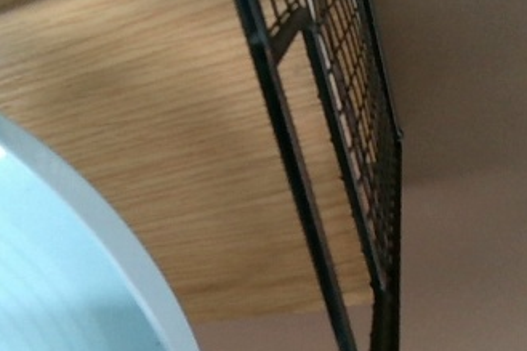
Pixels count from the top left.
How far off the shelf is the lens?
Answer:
19.3 cm
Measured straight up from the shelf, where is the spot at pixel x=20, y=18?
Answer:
0.0 cm
